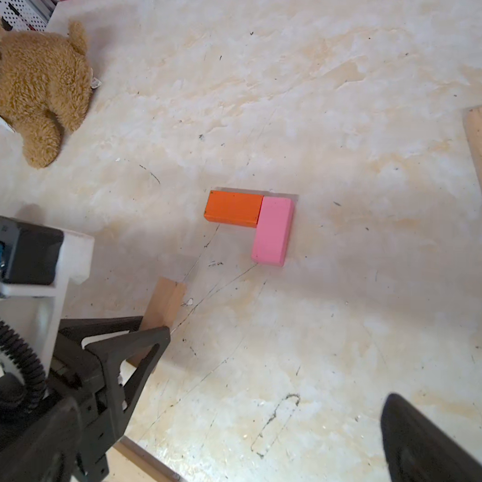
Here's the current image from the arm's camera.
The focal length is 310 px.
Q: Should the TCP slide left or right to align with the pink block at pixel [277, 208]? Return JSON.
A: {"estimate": "right"}
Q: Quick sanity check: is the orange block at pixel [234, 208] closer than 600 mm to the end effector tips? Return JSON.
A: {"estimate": true}
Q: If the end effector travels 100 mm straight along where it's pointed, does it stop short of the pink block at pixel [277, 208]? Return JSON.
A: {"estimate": true}
